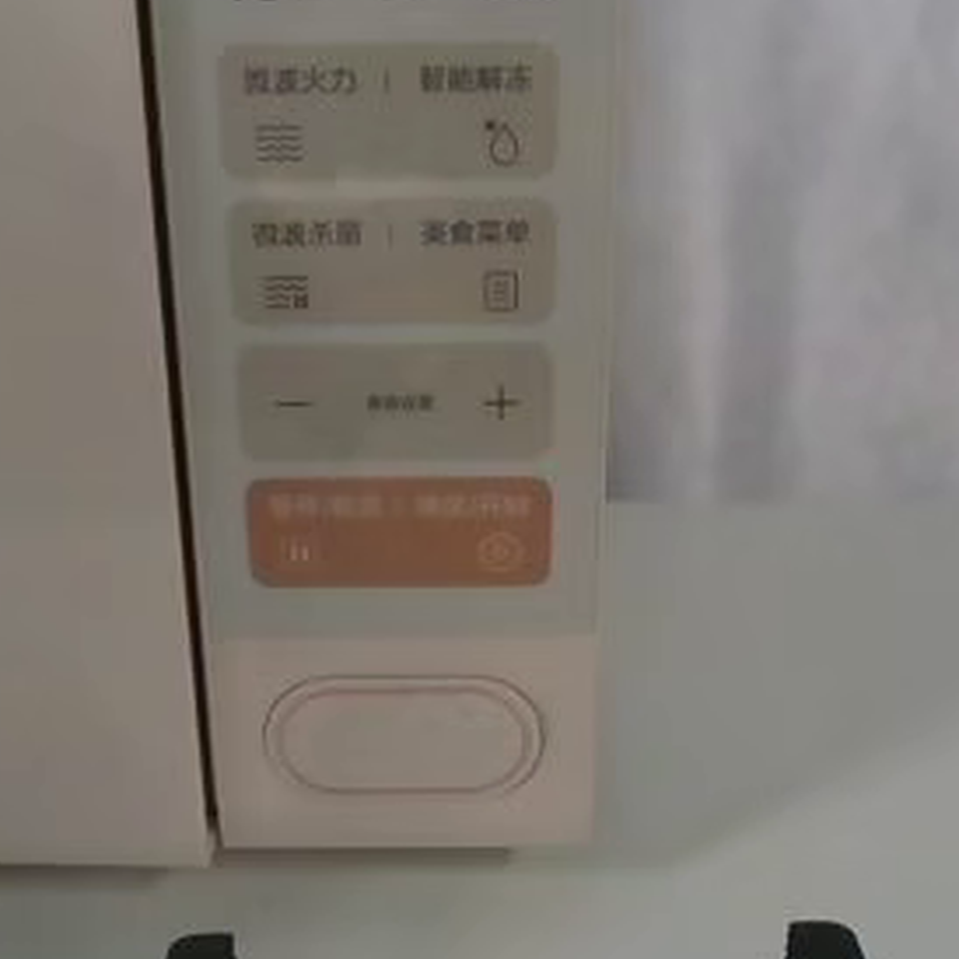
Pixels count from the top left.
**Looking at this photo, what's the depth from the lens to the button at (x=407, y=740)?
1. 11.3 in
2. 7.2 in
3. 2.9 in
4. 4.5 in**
1

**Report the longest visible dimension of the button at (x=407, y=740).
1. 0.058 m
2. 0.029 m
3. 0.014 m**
1

